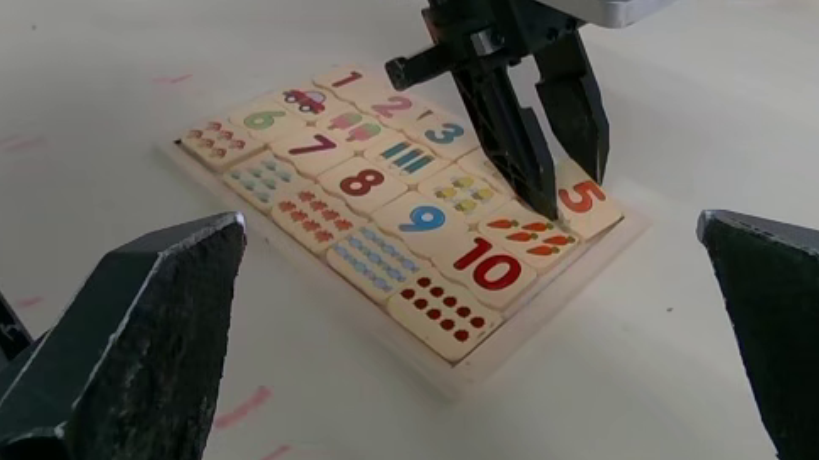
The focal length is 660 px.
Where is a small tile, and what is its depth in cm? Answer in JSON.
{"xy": [434, 306], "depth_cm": 24.9}
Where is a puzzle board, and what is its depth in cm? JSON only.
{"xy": [369, 183], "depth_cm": 30.3}
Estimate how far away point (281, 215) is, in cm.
28.6
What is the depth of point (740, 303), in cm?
9.2
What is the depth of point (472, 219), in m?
0.28
